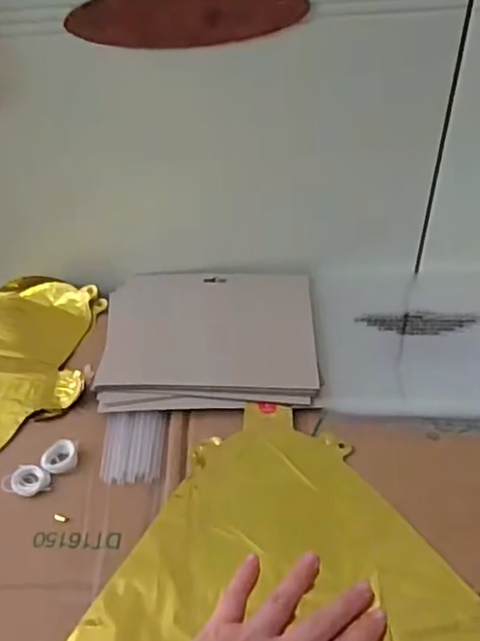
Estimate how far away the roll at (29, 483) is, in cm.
47.2
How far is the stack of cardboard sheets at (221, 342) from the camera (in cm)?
59.0
